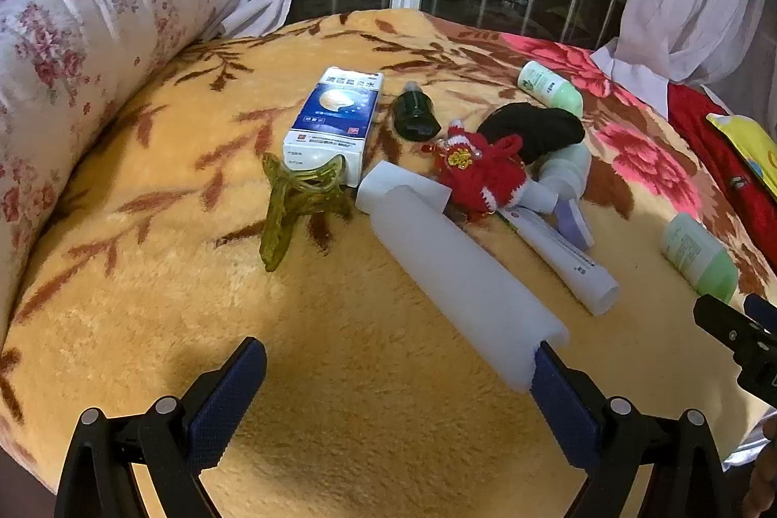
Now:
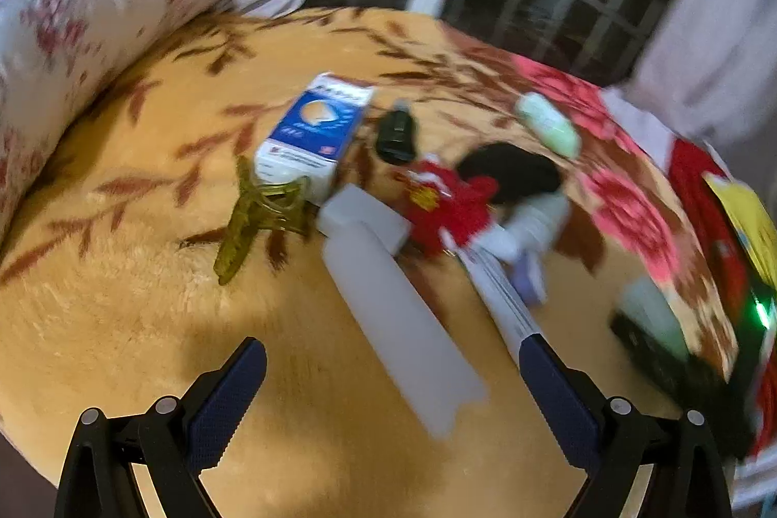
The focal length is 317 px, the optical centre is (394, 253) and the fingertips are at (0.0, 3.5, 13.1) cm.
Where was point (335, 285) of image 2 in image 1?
[390, 254]
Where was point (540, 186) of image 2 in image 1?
[564, 136]
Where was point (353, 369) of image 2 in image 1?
[422, 336]
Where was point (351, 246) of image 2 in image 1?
[401, 211]
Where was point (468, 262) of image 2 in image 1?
[512, 218]
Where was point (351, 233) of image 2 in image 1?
[398, 199]
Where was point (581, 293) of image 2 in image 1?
[624, 235]
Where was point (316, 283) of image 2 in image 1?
[369, 256]
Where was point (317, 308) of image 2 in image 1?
[375, 279]
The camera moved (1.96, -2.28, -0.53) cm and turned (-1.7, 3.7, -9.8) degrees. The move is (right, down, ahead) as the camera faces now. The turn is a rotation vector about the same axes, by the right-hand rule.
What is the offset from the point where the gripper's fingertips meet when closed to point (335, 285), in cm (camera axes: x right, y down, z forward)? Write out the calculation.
Same point in image 1: (390, 254)
Lens distortion: small
Corrected for the turn = (390, 254) rotated by (1.7, -3.7, 9.8) degrees = (370, 242)
Disparity in y = 242 - 285 = -43 px
Pixels from centre = 242 - 253 = -11 px
Depth = (focal length * move down - pixels from centre * move ahead) / disparity = (317 * (-2.28) - (-11) * (-0.53)) / (-43) = (-722.76 - 5.83) / (-43) = -728.59 / (-43) = 16.9 cm
Right of the camera = (x - centre x) * depth / focal length = (335 - 394) * 16.9 / 317 = -3.1 cm
Down from the camera = (y - centre y) * depth / focal length = (285 - 253) * 16.9 / 317 = 1.7 cm
Offset = (right, down, depth) - fingertips = (-3.1, 1.7, 16.9) - (0.0, 3.5, 13.1) = (-3.1, -1.8, 3.8) cm
Between the fingers? no
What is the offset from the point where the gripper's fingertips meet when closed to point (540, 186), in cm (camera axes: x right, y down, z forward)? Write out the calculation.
Same point in image 1: (564, 136)
Lens distortion: too large to triangulate
Estimated depth ≈ 22.6 cm
Right of the camera ≈ 11.4 cm
Down from the camera ≈ -5.2 cm
Offset = (right, down, depth) - fingertips = (11.4, -5.2, 22.6) - (0.0, 3.5, 13.1) = (11.4, -8.7, 9.5) cm
Between the fingers? no
